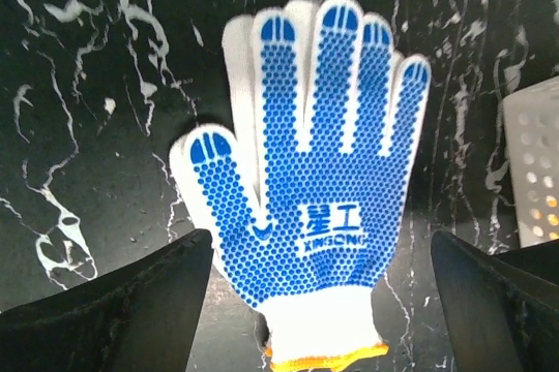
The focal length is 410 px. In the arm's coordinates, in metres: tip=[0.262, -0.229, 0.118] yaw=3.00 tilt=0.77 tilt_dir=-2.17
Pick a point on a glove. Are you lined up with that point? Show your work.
Glove: pixel (297, 195)
Going straight down, the gripper lands at: (259, 190)
Error right in the image ≈ 0.023 m
Error up in the image ≈ -0.005 m
Image right, in the arm's axes = (cos(yaw), sin(yaw)) = (cos(3.00), sin(3.00)) = (-0.990, 0.141)
Image up, in the arm's axes = (-sin(yaw), cos(yaw)) = (-0.141, -0.990)
Move = error right * image right + error up * image up = 0.023 * (-0.990, 0.141) + (-0.005) * (-0.141, -0.990) = (-0.022, 0.008) m
Target = tip + move = (0.262, -0.229) + (-0.022, 0.008) = (0.240, -0.221) m
Distance to move = sqrt((-0.022)^2 + 0.008^2) = 0.023 m
Lined up (within 0.02 m)? 0.023 >= 0.02, so no
